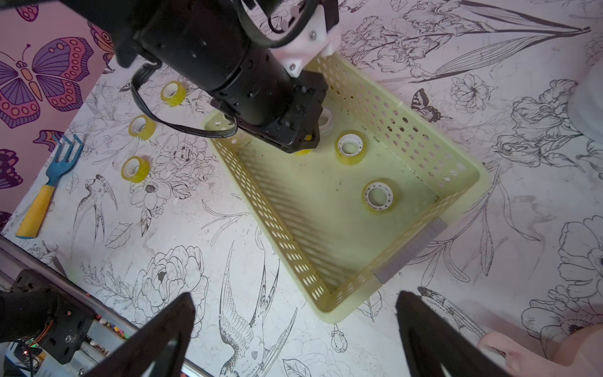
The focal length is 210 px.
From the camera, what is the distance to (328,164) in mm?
331

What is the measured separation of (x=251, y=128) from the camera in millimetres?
207

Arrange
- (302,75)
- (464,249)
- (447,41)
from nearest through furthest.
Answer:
(302,75) < (464,249) < (447,41)

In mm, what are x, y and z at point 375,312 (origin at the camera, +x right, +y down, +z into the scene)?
(97, 145, 259)

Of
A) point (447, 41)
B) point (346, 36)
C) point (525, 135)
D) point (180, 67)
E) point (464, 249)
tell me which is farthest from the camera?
point (346, 36)

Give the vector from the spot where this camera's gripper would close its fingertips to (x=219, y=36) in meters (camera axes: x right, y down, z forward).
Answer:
(-0.048, -0.135, 0.034)

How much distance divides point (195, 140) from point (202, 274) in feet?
0.759

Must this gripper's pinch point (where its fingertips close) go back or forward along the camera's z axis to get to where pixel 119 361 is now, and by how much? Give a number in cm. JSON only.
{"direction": "back", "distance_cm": 3.4}

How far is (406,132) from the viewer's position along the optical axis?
0.264 meters

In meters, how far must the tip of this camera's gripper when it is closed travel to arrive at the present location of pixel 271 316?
0.223

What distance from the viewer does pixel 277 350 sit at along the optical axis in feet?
0.889

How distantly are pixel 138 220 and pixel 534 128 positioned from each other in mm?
625

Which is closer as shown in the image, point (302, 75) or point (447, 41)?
point (302, 75)

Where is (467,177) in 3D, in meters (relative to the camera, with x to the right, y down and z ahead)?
(0.181, -0.008, 0.223)

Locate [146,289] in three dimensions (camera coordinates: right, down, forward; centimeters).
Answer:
(-23.8, 15.5, 33.8)

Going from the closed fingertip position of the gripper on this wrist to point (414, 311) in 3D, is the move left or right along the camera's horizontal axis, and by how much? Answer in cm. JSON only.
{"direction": "right", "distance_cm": 4.7}

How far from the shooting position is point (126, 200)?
40.4 centimetres

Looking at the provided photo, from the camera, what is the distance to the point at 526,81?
0.302m

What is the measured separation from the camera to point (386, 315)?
10.07 inches

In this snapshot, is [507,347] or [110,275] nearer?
[507,347]

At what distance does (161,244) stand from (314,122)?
32.4 cm

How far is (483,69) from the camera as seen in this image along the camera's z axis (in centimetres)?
32.2

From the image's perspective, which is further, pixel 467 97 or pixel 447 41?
pixel 447 41

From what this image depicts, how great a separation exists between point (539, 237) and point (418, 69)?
267 millimetres

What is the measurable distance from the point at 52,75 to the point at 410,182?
83.4 centimetres

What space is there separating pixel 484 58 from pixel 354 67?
22.2 centimetres

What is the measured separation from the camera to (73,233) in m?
0.408
